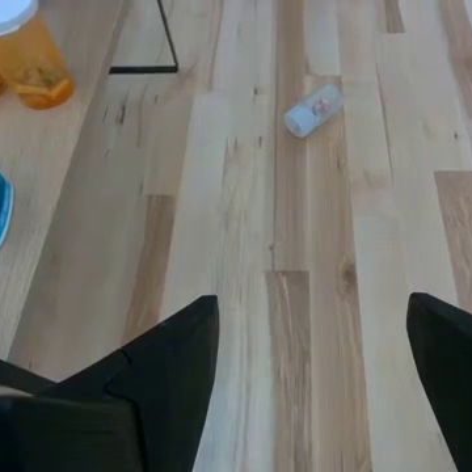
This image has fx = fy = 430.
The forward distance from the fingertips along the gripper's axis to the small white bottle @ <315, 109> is 39.2 cm.
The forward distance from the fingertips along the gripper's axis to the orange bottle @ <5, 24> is 16.9 cm.
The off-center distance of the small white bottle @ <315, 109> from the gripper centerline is 3.4 cm right.
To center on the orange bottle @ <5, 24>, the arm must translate left.
